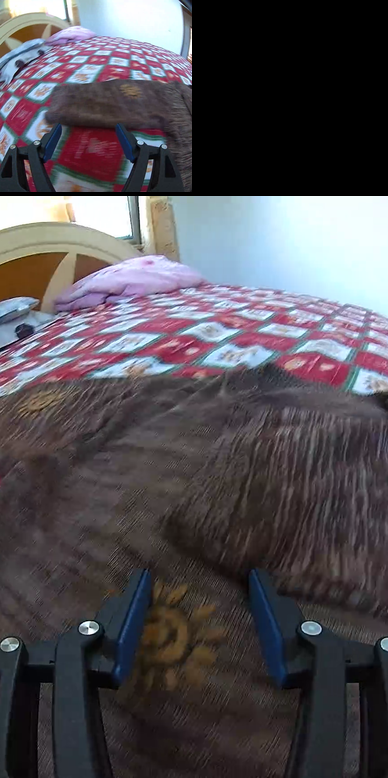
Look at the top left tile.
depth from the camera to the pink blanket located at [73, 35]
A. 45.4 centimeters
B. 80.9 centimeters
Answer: B.
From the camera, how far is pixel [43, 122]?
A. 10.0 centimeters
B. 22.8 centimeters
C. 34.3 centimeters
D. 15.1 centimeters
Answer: D.
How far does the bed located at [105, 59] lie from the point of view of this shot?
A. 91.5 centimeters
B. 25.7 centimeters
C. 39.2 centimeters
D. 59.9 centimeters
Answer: C.
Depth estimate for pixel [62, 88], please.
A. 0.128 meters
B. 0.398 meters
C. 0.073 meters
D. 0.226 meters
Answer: D.
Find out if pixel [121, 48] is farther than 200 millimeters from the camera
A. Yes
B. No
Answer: A.
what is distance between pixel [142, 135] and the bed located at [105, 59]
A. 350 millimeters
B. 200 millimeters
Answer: A.
